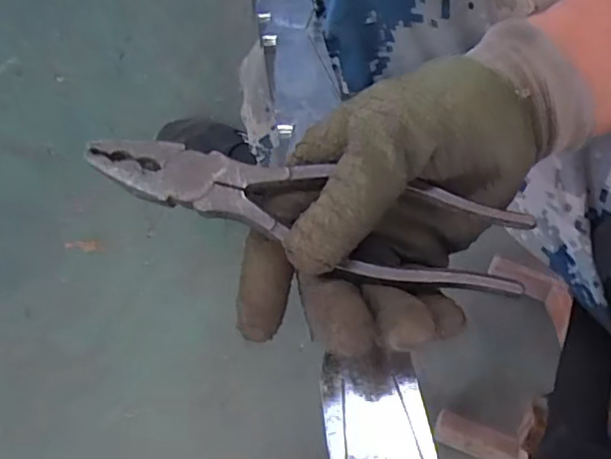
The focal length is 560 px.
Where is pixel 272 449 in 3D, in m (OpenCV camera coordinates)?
(-0.042, 0.275, 0.697)

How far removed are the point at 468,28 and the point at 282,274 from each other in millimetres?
207

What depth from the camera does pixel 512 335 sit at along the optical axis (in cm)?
73.1

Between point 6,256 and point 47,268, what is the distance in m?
0.058

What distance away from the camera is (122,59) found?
0.848m

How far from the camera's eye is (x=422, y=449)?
0.795 ft

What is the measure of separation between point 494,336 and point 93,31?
0.735 meters

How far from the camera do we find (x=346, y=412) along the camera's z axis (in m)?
0.245

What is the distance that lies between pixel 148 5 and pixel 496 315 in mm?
678

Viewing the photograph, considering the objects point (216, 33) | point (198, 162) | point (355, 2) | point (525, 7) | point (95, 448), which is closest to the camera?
point (198, 162)

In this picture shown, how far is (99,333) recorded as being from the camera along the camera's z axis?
731 millimetres

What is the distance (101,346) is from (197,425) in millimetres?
162

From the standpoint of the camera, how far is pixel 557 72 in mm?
253

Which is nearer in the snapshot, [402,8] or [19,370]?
[402,8]

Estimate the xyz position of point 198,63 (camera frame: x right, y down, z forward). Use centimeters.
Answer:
(-16.0, -24.7, 83.1)

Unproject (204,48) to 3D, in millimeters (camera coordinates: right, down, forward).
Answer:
(-150, -268, 826)

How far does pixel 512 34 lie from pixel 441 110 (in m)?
0.072

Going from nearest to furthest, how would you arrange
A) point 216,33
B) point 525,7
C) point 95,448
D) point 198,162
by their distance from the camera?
point 198,162, point 525,7, point 95,448, point 216,33

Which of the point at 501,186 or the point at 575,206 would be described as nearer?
the point at 501,186

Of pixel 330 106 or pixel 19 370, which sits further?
pixel 19 370

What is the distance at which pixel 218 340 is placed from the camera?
0.712 m

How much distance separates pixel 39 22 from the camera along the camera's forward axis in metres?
0.863

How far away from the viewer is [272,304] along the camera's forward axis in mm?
236
